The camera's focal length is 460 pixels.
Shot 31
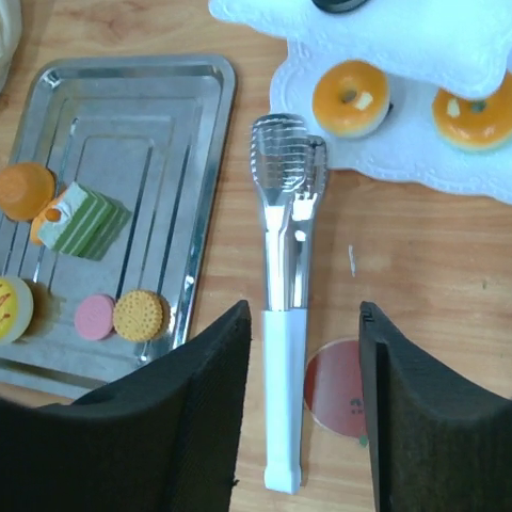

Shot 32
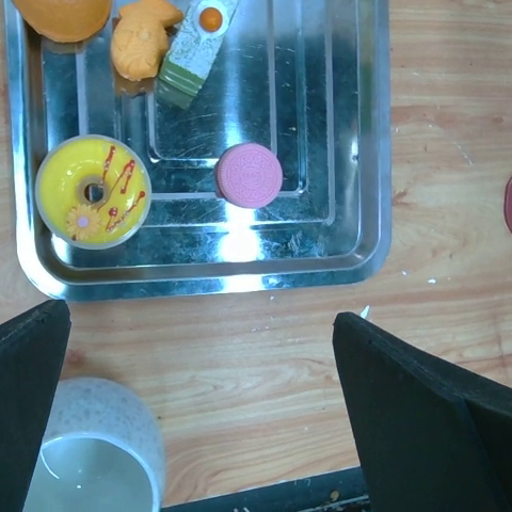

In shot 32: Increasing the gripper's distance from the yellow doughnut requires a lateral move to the right.
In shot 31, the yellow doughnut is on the right.
